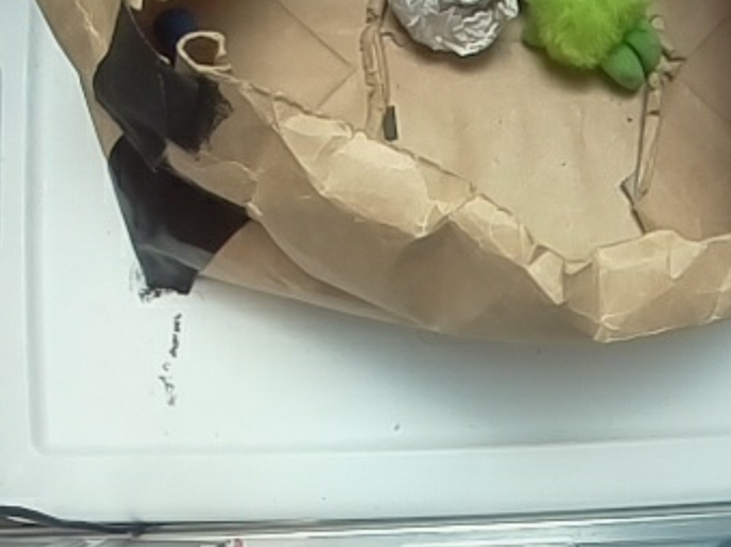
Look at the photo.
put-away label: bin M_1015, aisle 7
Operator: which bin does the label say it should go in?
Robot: bin M_1015
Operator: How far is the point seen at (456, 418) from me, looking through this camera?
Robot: around 268 mm
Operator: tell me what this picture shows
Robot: an open, crumpled brown paper bag on a white surface, with a few small things inside it.
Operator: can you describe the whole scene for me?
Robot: a brown paper bag with a crumpled rim and black tape on its left side sits open on a white surface. inside are a crumpled ball of foil, a fuzzy lime-green toy and something dark blue that's partly hidden. there are some dark marks on the white surface below the tape.
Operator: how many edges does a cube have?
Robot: 12 edges
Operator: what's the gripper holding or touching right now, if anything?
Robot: nothing that i can see
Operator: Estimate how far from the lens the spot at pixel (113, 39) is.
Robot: around 195 mm
